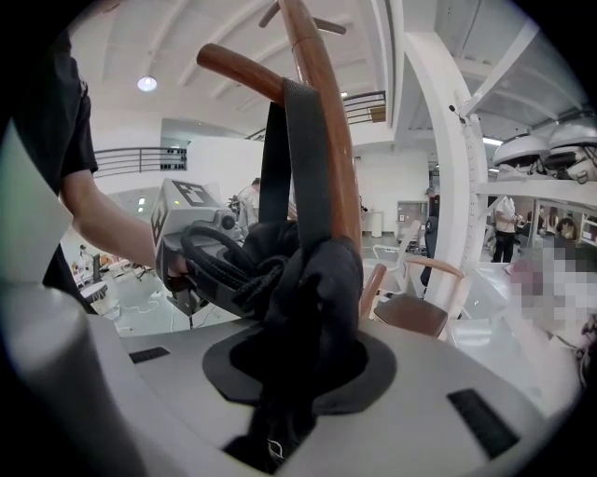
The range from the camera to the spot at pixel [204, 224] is 157mm.
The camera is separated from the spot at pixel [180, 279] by 145mm.
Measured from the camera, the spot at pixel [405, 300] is 853mm away.
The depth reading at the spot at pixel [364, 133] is 2687mm.
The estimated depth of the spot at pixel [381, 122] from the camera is 2404mm.
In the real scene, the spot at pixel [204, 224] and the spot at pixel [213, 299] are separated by 94mm, point to point.
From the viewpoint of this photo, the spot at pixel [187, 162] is 4081mm away.
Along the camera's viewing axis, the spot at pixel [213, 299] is 117mm out.
